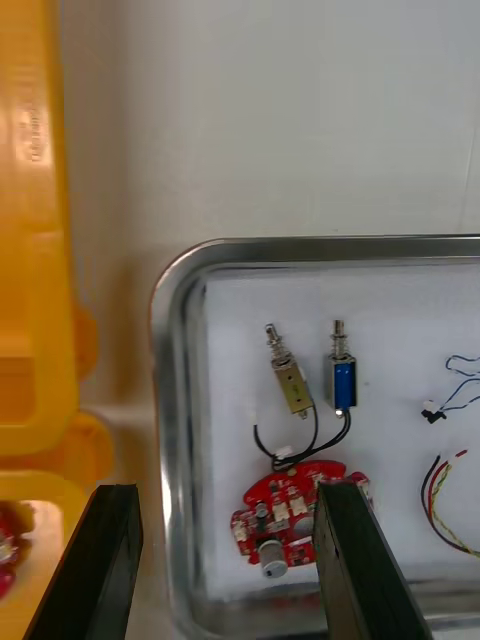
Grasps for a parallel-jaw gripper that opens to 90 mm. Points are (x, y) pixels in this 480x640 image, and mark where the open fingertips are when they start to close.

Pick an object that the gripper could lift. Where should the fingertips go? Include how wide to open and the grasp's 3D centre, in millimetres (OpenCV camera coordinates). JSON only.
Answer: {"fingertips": [[256, 380], [313, 354]], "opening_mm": 36, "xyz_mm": [32, 33, 229]}

